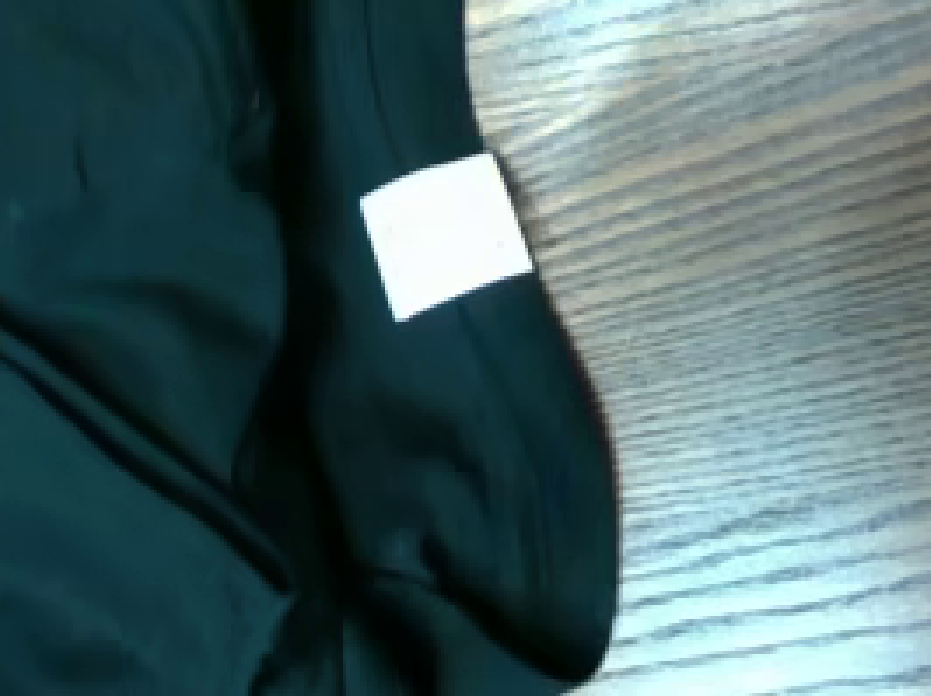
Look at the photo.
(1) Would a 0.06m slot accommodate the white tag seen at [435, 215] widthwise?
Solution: yes
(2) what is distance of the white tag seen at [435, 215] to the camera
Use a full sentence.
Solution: The estimated depth of the white tag seen at [435, 215] from the camera is 22.9cm.
